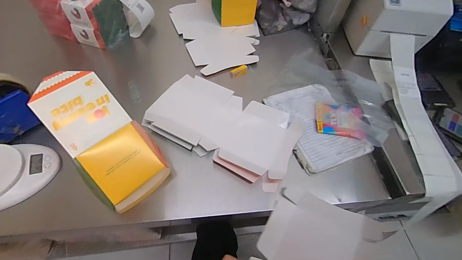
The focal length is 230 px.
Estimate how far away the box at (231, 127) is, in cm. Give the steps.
Opposite edges: (156, 99), (286, 171)
Actual size ≈ 32.9 cm
Size in the image = √((286 - 156)² + (171 - 99)²) = 149 px
Depth = focal length × actual size / size in the image = 230 × 32.9 / 149 = 50.8 cm
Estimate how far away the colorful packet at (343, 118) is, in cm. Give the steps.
Opposite edges: (315, 117), (363, 124)
Actual size ≈ 11.0 cm
Size in the image = √((363 - 315)² + (124 - 117)²) = 49 px
Depth = focal length × actual size / size in the image = 230 × 11.0 / 49 = 51.6 cm
